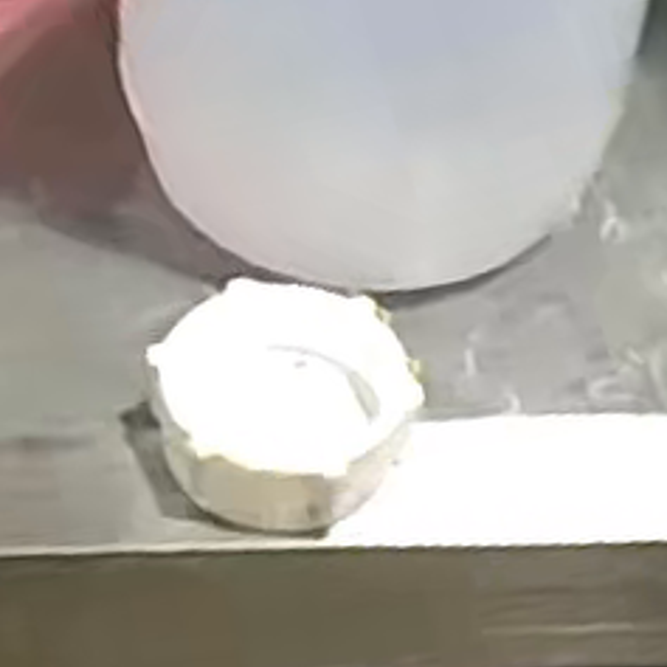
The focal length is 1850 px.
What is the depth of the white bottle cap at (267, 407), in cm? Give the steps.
Edges: (151, 404), (424, 404)
Real size ~ 4.2 cm
Apparent size = 424 - 151 = 273 px
Distance from the camera = focal length * real size / apparent size = 1850 * 4.2 / 273 = 28.5 cm
